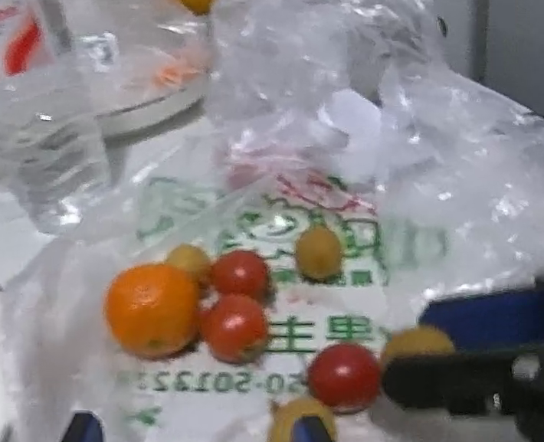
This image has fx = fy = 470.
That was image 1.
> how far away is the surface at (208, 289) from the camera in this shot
Approximately 0.213 m
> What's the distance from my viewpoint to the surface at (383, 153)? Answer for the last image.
Approximately 0.253 m
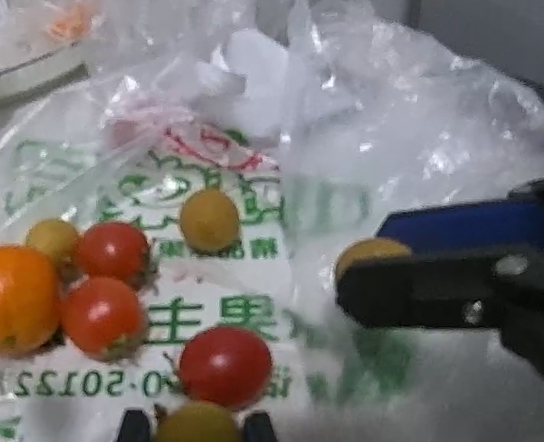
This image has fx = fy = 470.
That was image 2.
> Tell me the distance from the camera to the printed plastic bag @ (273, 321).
Approximately 0.168 m
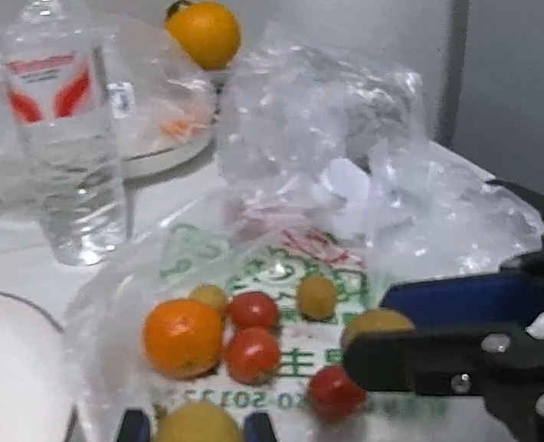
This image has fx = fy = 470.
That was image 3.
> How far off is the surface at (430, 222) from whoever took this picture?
Approximately 0.328 m
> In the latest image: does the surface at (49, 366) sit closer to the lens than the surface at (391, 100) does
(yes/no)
Yes
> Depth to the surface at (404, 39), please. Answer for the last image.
Approximately 0.824 m
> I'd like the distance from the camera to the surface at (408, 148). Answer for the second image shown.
Approximately 0.214 m
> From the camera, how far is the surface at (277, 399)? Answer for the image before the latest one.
Approximately 0.144 m
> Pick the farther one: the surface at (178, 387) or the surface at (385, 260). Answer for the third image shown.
The surface at (385, 260)
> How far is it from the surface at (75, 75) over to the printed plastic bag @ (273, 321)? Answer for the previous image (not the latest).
Approximately 0.276 m
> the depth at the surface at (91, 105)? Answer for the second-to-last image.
Approximately 0.202 m
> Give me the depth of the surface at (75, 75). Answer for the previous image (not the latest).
Approximately 0.337 m
